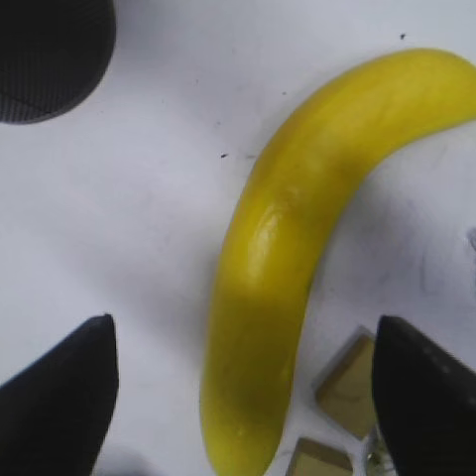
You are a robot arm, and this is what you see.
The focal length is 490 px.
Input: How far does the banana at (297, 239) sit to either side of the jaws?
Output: right by 0.019 meters
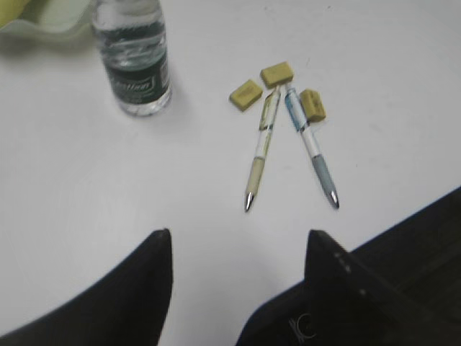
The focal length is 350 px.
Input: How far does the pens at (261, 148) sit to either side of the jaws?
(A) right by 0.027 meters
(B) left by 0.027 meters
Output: A
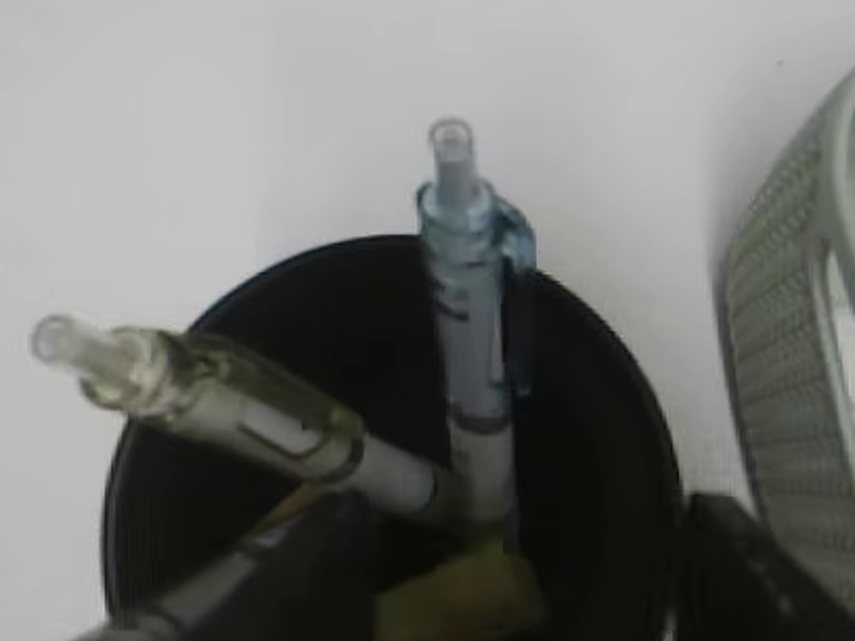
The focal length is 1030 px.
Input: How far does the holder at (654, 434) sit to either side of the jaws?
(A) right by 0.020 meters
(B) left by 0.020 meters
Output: A
